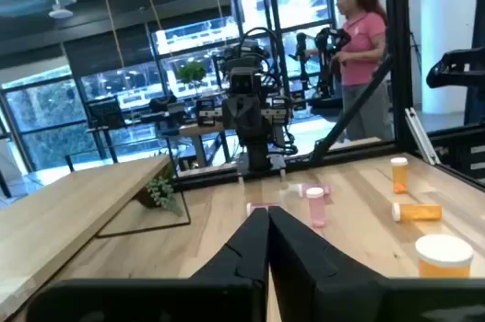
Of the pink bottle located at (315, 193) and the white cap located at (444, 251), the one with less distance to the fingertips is the white cap.
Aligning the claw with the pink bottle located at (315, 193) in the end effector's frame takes 10.9 cm right and 14.1 cm down.
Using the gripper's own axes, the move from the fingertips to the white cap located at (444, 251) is 18.0 cm right, 11.0 cm down and 13.4 cm forward.
